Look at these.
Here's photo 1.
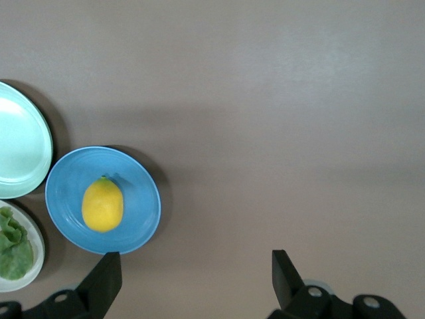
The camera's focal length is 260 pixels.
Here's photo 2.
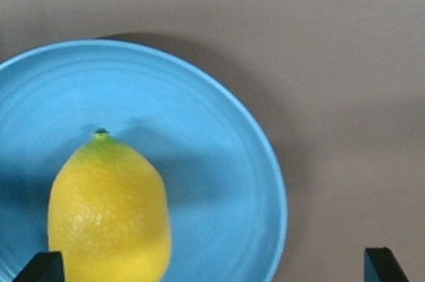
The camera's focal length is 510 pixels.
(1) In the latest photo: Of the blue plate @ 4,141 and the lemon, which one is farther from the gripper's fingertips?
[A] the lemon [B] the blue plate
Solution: B
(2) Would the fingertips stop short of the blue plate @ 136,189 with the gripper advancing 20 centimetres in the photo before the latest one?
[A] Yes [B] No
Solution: A
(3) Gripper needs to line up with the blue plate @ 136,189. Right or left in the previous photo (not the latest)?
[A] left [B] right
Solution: A
